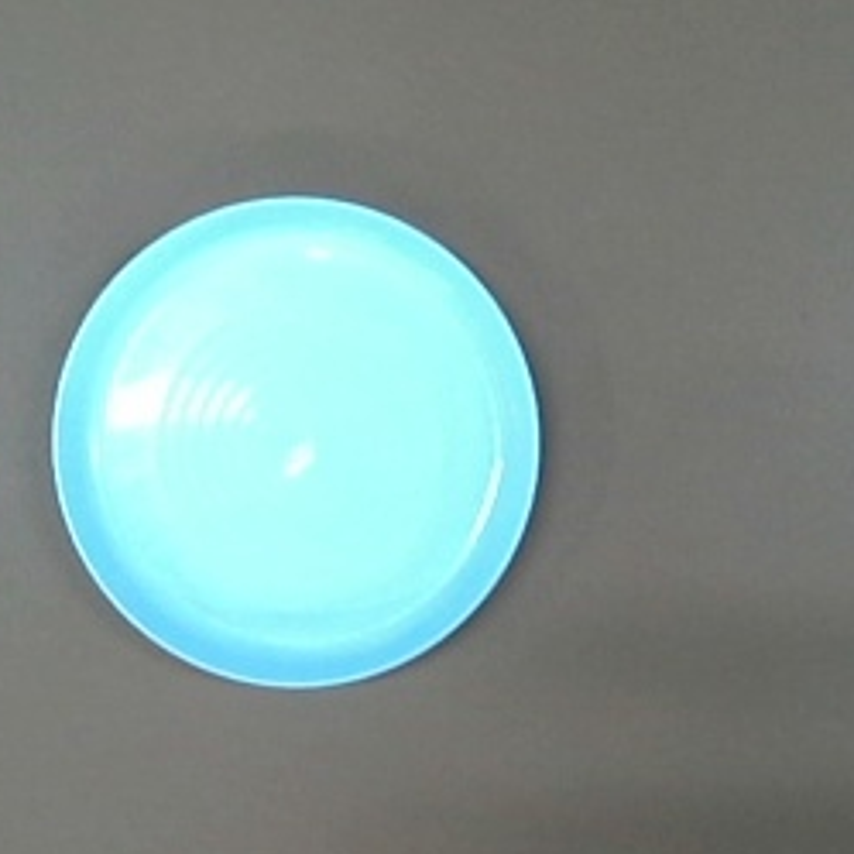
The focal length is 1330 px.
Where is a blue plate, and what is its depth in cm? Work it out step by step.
Location: (293, 413)
Edges: (294, 200), (294, 687)
Size in the image = 687 - 200 = 487 px
Physical size ~ 18.6 cm
Distance = focal length * physical size / size in the image = 1330 * 18.6 / 487 = 50.8 cm
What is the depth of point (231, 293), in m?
0.509
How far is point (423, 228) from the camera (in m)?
0.517
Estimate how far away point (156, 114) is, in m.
0.511
